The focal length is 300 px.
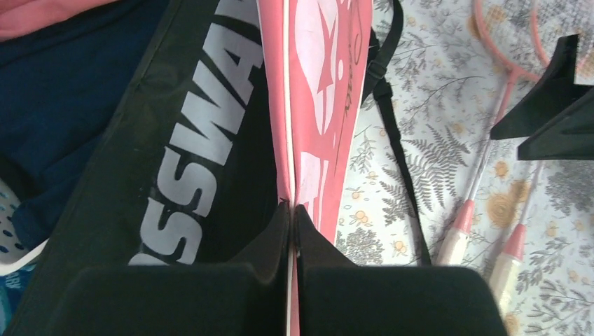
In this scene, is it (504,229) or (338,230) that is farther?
(504,229)

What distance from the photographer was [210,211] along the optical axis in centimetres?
25.2

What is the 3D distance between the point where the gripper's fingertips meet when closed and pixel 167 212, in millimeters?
134

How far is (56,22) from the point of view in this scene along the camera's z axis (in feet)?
0.87

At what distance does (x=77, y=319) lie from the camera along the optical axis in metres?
0.03

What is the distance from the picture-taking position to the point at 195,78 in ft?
0.78

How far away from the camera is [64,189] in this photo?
0.25 metres

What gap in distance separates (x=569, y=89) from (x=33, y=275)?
0.51 metres

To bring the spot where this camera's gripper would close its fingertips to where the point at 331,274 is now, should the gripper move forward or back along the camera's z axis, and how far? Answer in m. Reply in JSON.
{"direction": "back", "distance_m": 0.113}

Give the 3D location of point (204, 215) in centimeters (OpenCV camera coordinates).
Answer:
(-7.8, 3.6, 24.9)

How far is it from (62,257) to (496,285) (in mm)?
435

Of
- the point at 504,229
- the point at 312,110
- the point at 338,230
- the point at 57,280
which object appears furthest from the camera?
the point at 504,229

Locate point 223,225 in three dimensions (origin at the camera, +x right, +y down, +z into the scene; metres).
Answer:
(-0.064, 0.047, 0.258)

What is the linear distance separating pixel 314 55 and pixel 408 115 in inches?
10.70

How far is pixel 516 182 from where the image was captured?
15.88 inches

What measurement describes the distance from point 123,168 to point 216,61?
0.11 metres

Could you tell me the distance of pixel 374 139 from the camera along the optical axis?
0.38 meters

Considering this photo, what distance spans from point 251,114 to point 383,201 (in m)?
0.20

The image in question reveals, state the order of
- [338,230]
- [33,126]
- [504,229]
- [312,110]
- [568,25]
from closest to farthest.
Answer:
1. [312,110]
2. [33,126]
3. [338,230]
4. [504,229]
5. [568,25]

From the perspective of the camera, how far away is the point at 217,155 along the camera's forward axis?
9.81 inches

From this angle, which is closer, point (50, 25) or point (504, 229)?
point (50, 25)

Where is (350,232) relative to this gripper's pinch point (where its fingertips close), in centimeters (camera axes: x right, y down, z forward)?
(6.3, 5.4, 20.4)

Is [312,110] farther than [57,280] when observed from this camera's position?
No

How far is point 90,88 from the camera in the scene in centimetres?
27.4

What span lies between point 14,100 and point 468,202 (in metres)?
0.48

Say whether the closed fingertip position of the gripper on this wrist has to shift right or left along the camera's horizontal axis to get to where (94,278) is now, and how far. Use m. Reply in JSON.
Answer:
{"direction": "left", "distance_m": 0.020}

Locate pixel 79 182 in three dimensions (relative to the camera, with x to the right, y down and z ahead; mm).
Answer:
(-163, 8, 222)
